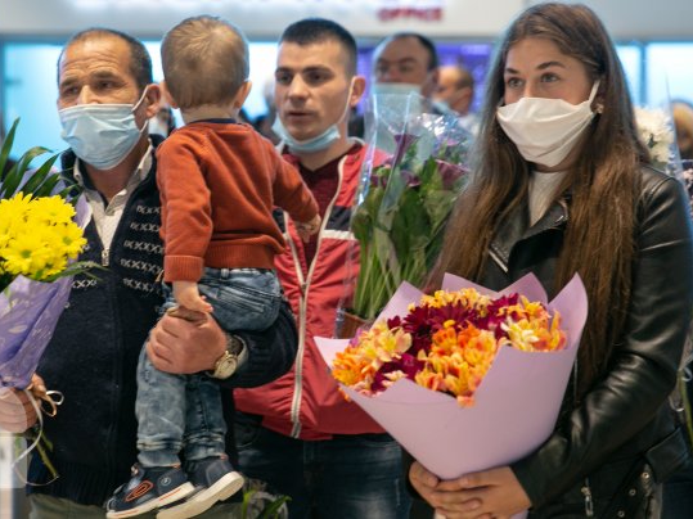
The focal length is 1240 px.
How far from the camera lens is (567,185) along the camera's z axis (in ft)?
9.03

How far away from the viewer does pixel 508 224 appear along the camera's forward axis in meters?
2.78

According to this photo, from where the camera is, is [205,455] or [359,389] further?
[205,455]

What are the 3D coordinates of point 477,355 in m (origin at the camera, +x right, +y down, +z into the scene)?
(0.24, 0.17, 2.24)

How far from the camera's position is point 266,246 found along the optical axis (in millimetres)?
2939

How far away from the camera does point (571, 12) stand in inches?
109

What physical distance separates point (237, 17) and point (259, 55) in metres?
0.38

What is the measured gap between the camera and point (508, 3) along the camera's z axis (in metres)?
10.8

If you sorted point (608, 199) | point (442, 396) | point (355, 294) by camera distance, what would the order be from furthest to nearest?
point (355, 294) > point (608, 199) > point (442, 396)

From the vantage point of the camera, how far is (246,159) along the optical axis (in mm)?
2934

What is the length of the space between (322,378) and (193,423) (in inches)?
24.0

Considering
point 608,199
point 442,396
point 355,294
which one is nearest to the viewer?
point 442,396

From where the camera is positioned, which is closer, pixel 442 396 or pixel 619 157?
pixel 442 396

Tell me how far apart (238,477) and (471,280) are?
0.68 m

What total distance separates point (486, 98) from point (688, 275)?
674 mm

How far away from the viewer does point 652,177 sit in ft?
8.74

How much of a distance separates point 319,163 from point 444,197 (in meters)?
0.69

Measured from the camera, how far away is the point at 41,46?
1088 cm

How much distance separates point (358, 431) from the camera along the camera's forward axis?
337 cm

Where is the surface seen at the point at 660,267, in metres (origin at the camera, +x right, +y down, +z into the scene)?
(0.65, 0.02, 2.56)

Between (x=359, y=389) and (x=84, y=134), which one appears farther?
(x=84, y=134)

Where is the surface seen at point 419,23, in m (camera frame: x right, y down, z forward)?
(0.64, -2.05, 10.78)

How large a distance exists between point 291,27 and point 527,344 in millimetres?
2041
